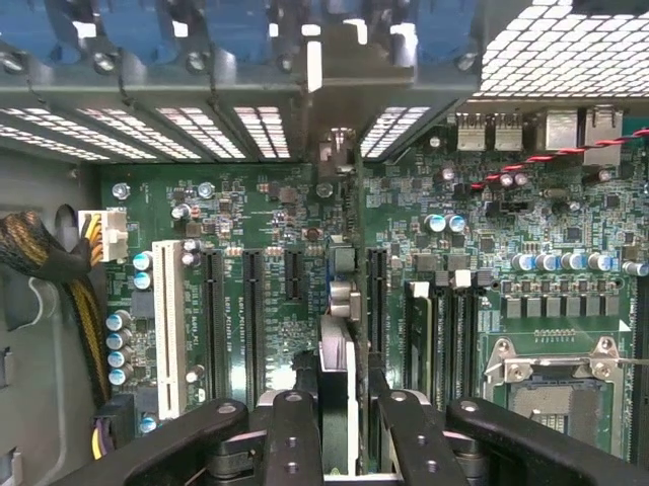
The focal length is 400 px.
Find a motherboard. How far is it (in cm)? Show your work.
Position in the image: (501, 273)
Endpoints: (107, 267), (635, 293)
Size in pixels = sqrt((635 - 107)^2 + (293 - 267)^2) = 529 px
Real size: about 27.2 cm
Distance from the camera = focal length * real size / size in pixels = 400 * 27.2 / 529 = 20.6 cm
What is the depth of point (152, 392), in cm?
19.9
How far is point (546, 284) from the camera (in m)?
0.204
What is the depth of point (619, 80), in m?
0.145
